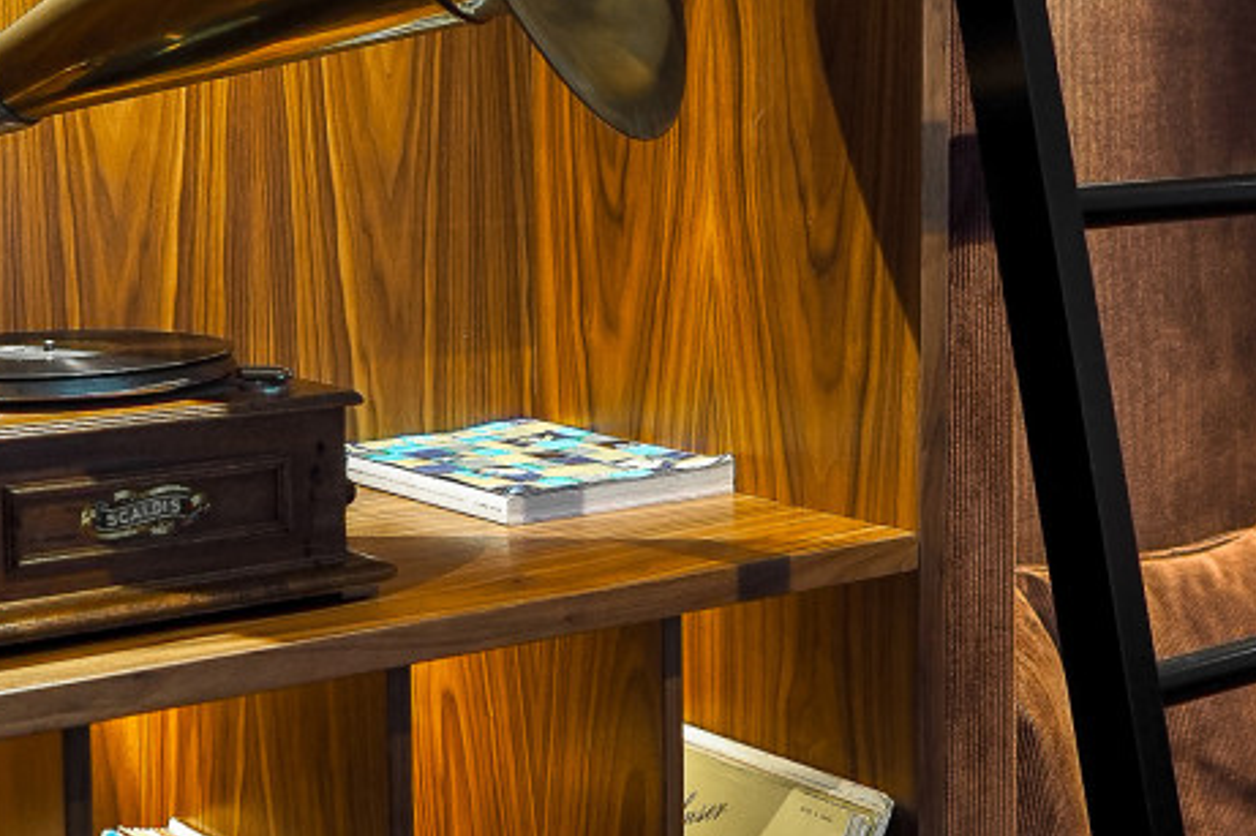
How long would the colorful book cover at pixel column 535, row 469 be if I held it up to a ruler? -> 0.31 m
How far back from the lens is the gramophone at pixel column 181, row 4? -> 2.37 m
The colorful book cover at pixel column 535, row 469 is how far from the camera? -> 2.70 m
